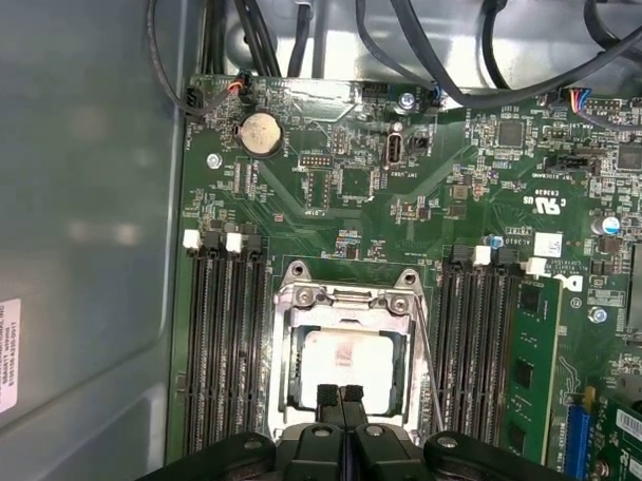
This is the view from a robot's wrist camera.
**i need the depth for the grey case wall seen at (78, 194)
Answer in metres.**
0.135m.

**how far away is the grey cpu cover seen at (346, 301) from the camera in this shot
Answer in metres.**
0.204m.

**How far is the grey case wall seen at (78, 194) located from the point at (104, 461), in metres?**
0.109m.

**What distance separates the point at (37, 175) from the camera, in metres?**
0.114m.

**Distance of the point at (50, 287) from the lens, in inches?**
4.9in.

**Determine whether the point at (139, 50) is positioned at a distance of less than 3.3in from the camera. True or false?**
False.

